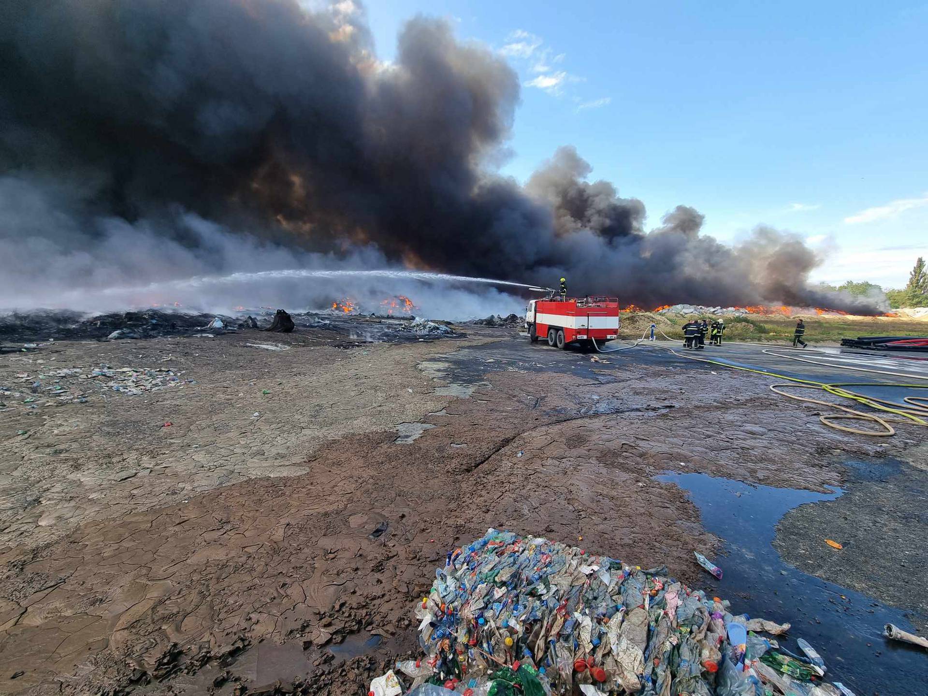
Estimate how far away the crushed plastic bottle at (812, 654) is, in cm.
223.4
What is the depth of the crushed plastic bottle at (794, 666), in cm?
204.7
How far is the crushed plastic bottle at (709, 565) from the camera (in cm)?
298.4
